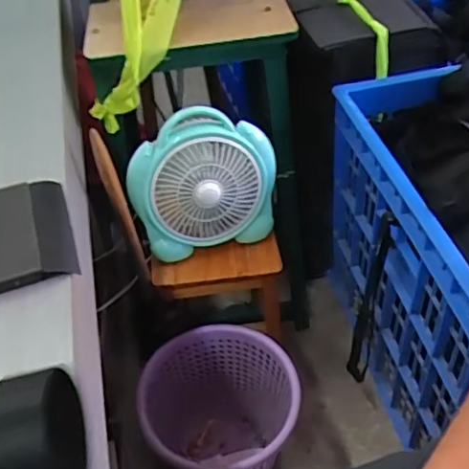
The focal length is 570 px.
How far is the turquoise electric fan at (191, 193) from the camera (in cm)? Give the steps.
Edge pixels: (189, 106), (189, 257)
Physical size ≈ 25.1 cm
Apparent size = 257 - 106 = 151 px
Distance = focal length × physical size / apparent size = 570 × 25.1 / 151 = 94.7 cm
